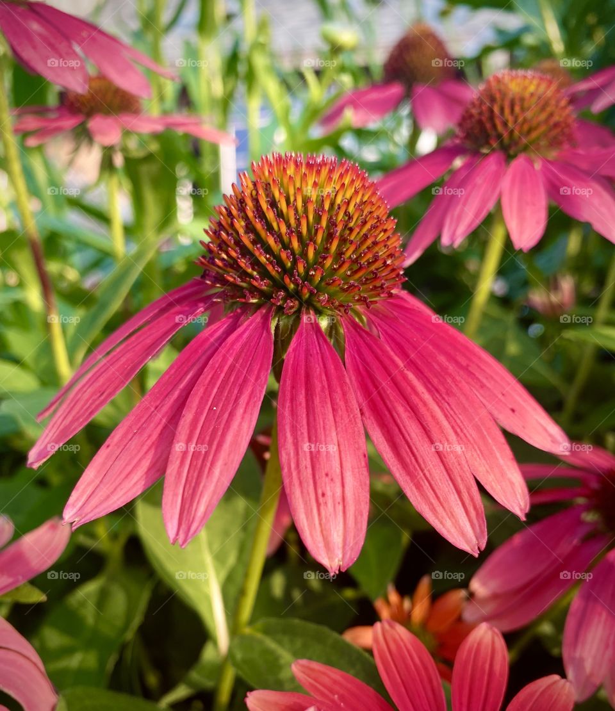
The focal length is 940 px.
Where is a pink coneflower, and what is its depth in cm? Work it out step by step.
Pixel: (323, 367)
Edge pixels: (93, 355), (558, 427)
Span in pixels = sqrt((558 - 93)**2 + (427 - 355)**2) = 471 px
Real span ~ 7.4 cm
Distance = focal length * real span / span in pixels = 940 * 7.4 / 471 = 14.8 cm
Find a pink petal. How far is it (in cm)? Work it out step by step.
Pixel: (337, 459)
Edge pixels: (305, 314), (337, 570)
Span in pixels = sqrt((337 - 305)**2 + (570 - 314)**2) = 258 px
Real span ~ 3.8 cm
Distance = focal length * real span / span in pixels = 940 * 3.8 / 258 = 13.8 cm
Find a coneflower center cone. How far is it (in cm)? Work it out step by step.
Pixel: (303, 238)
Edge pixels: (207, 237), (400, 239)
Span in pixels = sqrt((400 - 207)**2 + (239 - 237)**2) = 193 px
Real span ~ 3.4 cm
Distance = focal length * real span / span in pixels = 940 * 3.4 / 193 = 16.6 cm
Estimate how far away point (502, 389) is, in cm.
15.5
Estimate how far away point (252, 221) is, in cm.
16.5
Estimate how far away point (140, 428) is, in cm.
14.3
